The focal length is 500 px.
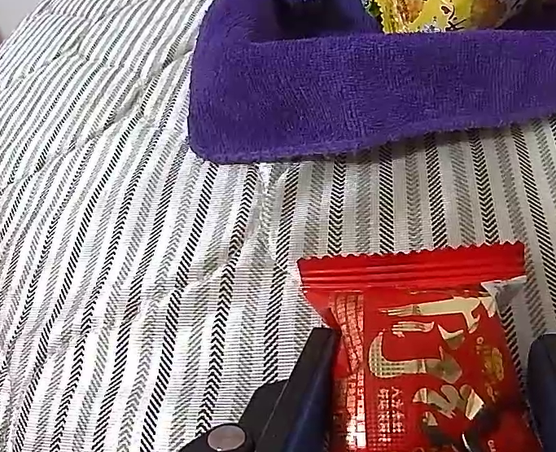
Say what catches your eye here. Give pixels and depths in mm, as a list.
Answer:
- purple towel (361, 79): 150 mm
- red foil packet (421, 397): 93 mm
- striped bedspread (59, 234): 182 mm

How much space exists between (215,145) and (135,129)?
0.178ft

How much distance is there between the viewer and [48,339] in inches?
6.02

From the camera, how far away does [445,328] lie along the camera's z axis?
0.327ft

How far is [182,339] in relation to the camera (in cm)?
14.2

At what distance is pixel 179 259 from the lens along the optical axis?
160 millimetres

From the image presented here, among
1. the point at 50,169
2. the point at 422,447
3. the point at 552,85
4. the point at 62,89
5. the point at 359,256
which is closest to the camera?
the point at 422,447

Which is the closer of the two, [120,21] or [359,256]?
[359,256]

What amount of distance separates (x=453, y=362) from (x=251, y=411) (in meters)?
0.042

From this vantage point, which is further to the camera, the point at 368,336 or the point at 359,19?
the point at 359,19

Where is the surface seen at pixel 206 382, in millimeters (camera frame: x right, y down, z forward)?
(-21, 42, 132)

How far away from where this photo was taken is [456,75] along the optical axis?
146 mm

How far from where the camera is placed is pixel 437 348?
97 millimetres

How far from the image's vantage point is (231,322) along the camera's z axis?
0.465 ft

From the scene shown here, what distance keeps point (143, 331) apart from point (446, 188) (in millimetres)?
105

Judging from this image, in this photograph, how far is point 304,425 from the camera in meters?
0.085

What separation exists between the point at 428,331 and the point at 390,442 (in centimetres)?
2.5

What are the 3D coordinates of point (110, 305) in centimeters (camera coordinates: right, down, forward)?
(-5.5, 2.5, 15.5)
